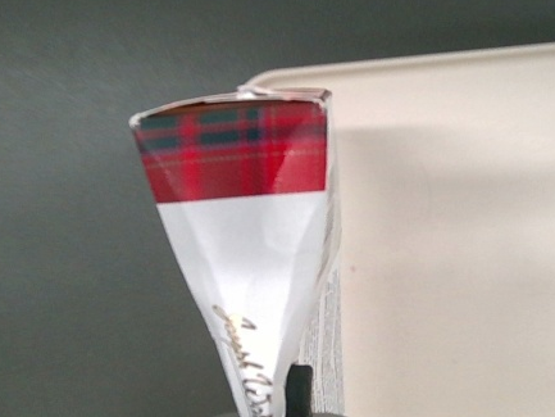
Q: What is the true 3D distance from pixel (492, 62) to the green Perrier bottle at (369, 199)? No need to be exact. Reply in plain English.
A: I don't see a green Perrier bottle.
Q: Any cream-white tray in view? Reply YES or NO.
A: YES.
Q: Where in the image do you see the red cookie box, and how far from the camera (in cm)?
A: (239, 203), 12 cm
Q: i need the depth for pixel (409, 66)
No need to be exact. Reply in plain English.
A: Along the camera's viewing axis, pixel (409, 66) is 30 cm out.
